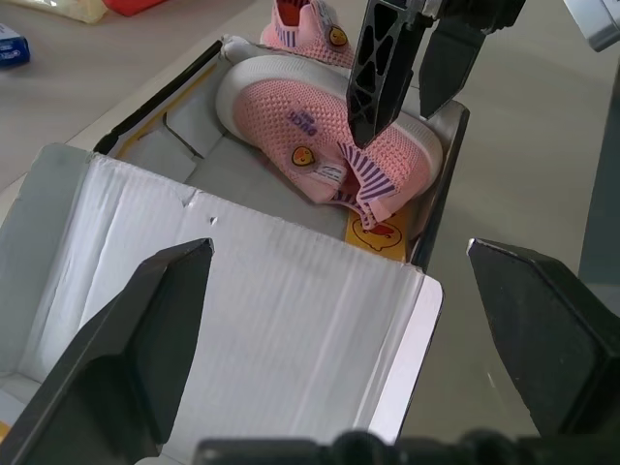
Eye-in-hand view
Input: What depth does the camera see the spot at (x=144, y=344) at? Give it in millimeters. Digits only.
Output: 62
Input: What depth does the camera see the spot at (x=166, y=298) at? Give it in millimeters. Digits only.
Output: 70
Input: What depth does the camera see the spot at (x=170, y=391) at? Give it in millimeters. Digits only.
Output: 72
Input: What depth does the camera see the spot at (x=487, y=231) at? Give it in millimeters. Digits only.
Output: 268
